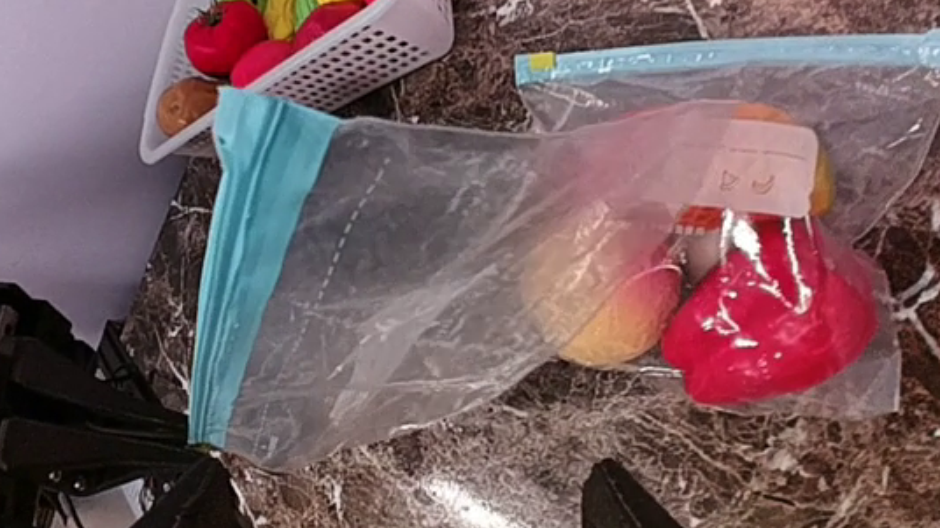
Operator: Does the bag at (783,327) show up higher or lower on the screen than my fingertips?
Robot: The bag at (783,327) is higher in the photo.
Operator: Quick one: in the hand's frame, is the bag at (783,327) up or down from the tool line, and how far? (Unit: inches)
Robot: For the arm to point straight at the bag at (783,327), its up/down shift in the gripper's own frame is 1.6 inches down.
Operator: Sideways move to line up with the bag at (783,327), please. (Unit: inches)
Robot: The arm's lateral step to align the jaws with the bag at (783,327) is 5.4 inches to the right.
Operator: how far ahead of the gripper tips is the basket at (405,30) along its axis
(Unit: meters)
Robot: The gripper's remaining advance to be level with the basket at (405,30) is 0.354 meters.
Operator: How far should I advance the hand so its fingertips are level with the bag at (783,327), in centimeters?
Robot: Counting only the direction the gripper points, the bag at (783,327) is ahead of the jaw tips by 8.6 centimeters.
